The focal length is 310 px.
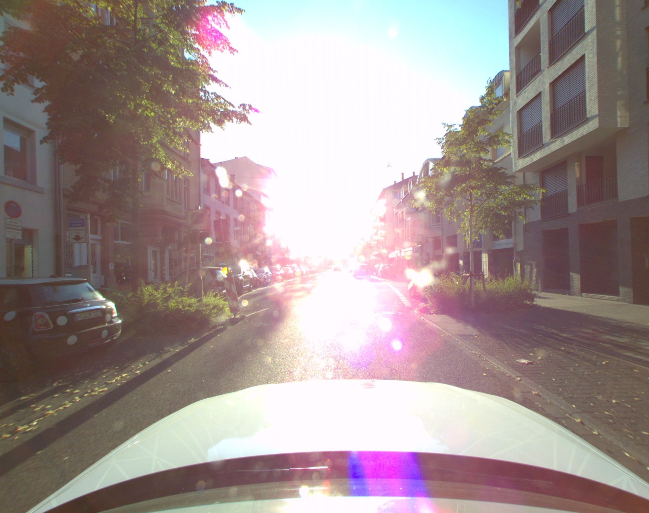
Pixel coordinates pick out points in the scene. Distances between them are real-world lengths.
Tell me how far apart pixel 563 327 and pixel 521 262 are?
10.4 metres

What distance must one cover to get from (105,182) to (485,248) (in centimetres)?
1968

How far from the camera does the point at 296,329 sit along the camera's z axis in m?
7.38

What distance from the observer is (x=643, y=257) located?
9570 mm

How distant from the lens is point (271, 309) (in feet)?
36.9

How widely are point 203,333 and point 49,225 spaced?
8.93 meters

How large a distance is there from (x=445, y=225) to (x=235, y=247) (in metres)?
20.5

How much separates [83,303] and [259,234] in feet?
123

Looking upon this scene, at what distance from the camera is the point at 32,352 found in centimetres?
469

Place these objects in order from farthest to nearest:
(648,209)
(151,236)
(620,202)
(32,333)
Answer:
(151,236) > (620,202) > (648,209) > (32,333)

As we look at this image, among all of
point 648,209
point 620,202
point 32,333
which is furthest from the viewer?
point 620,202

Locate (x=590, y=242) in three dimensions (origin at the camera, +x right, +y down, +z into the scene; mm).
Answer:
(10543, -547, 11746)

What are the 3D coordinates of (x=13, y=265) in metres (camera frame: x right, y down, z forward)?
(-10.75, 0.31, 11.65)

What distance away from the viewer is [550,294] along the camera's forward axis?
511 inches

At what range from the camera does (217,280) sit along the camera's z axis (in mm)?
12372

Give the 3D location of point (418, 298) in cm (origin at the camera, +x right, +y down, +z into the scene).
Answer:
(402, 174, 1304)

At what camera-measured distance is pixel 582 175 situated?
1187 cm

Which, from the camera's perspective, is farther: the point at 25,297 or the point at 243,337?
the point at 243,337

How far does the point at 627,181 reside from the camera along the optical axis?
31.9ft

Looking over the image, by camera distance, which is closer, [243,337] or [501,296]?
[243,337]

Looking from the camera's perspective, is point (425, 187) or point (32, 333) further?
point (425, 187)

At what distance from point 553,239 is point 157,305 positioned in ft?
53.0

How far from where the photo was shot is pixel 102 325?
18.3 ft
